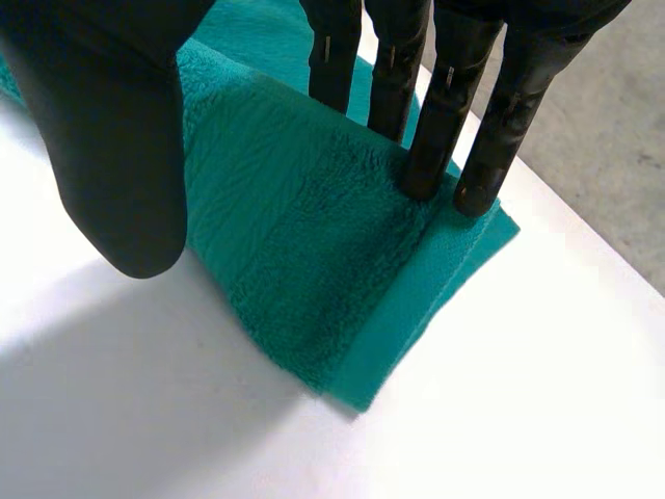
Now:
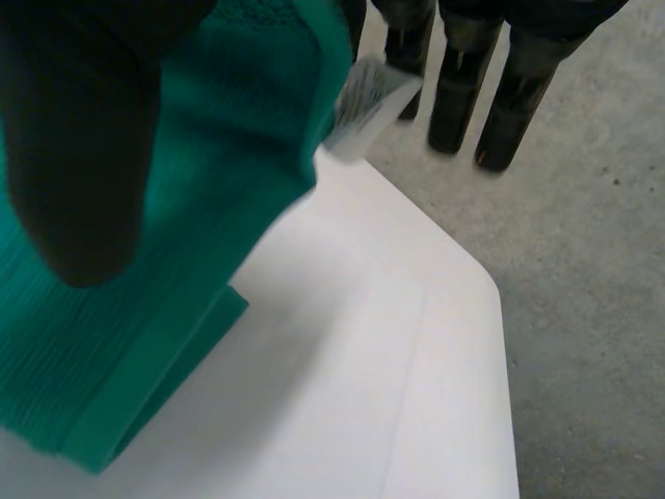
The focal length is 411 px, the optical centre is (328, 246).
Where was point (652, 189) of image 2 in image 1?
out of view
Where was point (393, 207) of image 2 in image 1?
[589, 243]
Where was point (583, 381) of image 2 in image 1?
out of view
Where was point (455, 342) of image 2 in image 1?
out of view
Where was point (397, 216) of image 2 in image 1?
[596, 253]
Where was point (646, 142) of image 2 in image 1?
out of view
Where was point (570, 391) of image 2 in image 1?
out of view
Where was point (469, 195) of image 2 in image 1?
out of view
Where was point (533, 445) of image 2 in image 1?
out of view
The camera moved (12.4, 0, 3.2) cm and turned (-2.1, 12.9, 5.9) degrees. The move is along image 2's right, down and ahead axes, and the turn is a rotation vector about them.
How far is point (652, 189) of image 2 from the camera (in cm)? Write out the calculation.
In image 1: out of view, so can't triangulate
Estimated depth ≈ 53.1 cm
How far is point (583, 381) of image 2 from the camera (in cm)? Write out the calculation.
In image 1: out of view, so can't triangulate
Estimated depth ≈ 67.1 cm
